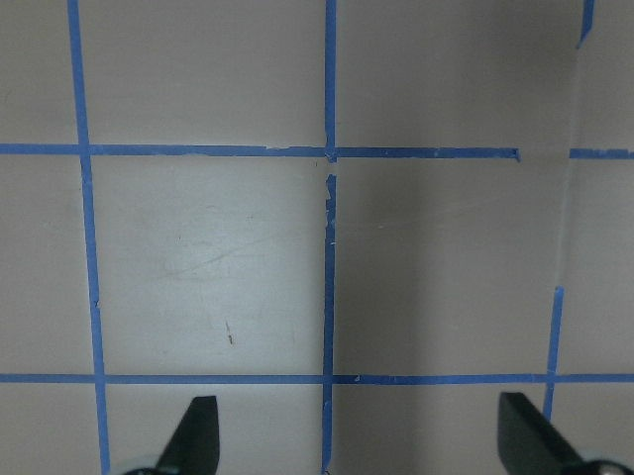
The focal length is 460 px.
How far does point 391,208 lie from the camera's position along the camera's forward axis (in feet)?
1.505

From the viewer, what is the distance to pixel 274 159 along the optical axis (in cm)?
44.8

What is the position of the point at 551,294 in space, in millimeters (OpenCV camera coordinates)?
(241, 57, 477)

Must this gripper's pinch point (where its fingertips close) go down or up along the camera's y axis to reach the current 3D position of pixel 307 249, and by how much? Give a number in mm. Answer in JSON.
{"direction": "up", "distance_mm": 47}

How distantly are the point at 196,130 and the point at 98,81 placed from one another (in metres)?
0.100

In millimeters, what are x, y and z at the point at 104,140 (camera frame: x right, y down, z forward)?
(-207, -96, 441)

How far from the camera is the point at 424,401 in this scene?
49.5 cm

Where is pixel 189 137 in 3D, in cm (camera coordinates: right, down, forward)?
(-12.5, -9.9, 44.2)

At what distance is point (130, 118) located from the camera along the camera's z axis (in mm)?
438

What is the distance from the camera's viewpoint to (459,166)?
45.3cm

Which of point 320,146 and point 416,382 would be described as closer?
point 320,146

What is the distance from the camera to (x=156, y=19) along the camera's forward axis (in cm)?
42.3

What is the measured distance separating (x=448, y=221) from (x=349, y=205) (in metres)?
0.101

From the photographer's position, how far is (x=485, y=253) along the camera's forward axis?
0.469 meters

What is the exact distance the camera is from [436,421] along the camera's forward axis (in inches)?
19.66

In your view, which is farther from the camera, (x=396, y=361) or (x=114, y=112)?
(x=396, y=361)

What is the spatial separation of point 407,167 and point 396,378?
22.2 centimetres

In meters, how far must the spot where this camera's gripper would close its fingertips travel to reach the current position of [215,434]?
0.048

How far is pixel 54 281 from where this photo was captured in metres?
0.464

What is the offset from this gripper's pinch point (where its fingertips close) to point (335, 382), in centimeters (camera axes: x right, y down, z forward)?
(0.4, 9.5, 32.9)

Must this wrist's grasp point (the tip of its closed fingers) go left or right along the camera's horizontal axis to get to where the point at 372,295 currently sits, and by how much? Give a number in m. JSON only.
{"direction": "right", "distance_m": 0.043}

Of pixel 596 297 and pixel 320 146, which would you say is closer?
pixel 320 146

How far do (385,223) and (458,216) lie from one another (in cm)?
7.3

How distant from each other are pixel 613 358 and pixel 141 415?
0.510 metres

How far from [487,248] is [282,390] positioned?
0.260m
